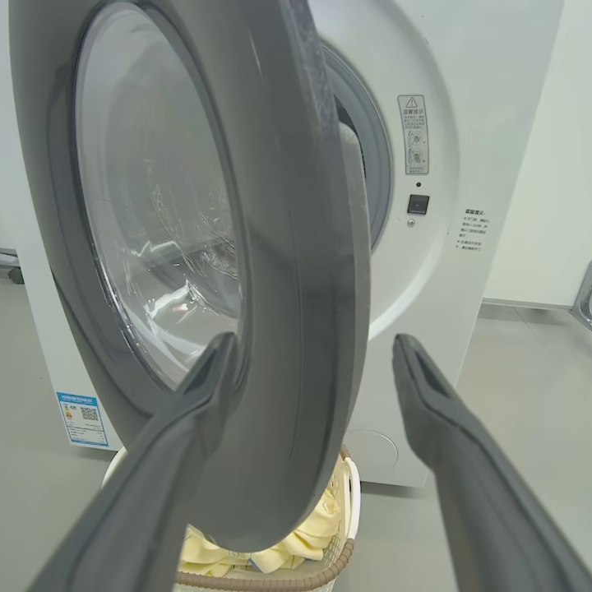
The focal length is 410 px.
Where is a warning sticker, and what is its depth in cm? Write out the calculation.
Position in the image: (410, 101)
Edge pixels: (410, 95), (419, 173)
Apparent size = √((419 − 410)² + (173 − 95)²) = 79 px
True size ≈ 7.9 cm
Distance from the camera = focal length × true size / apparent size = 410 × 7.9 / 79 = 41.0 cm
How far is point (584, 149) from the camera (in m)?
1.017
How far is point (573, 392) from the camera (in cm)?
93.8
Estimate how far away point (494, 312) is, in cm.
129.6
